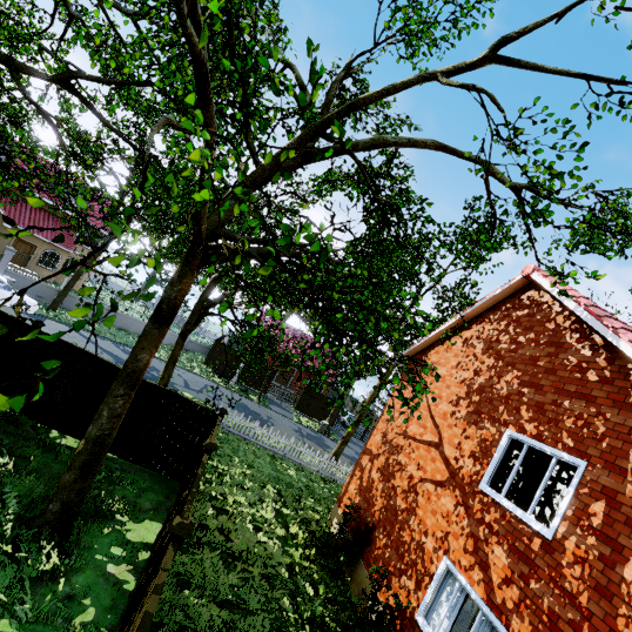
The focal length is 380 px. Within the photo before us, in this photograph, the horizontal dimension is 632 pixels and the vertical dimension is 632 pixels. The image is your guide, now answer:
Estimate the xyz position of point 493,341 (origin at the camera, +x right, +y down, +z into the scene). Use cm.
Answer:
(484, 72, 998)

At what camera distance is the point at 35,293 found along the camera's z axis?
26.2 meters

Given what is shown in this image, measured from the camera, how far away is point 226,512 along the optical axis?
35.7ft

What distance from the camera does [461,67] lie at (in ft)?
22.9

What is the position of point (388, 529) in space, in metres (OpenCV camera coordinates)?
(2.00, 5.89, 9.92)

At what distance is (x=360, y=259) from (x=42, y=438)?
397 inches

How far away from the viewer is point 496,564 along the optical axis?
6429 millimetres

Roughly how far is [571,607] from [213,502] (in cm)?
886

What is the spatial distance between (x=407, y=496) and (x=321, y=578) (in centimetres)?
327

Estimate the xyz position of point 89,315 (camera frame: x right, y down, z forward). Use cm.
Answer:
(-1702, 9, 2911)

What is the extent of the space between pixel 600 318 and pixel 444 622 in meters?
6.57

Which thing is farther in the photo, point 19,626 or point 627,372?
point 627,372

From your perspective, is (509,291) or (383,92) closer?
(383,92)

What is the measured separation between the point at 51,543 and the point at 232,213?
23.8 feet

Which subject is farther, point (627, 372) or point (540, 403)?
point (540, 403)

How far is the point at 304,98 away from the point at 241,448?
1617 centimetres

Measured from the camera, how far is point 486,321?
1079cm

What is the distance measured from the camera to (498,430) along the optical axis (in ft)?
26.6

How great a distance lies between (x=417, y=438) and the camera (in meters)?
10.9

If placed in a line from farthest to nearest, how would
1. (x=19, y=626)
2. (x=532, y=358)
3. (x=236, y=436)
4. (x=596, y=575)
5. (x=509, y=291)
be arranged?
(x=236, y=436)
(x=509, y=291)
(x=532, y=358)
(x=19, y=626)
(x=596, y=575)

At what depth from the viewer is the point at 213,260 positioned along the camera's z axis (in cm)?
412

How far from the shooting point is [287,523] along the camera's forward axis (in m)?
12.1

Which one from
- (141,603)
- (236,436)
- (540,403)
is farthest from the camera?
(236,436)
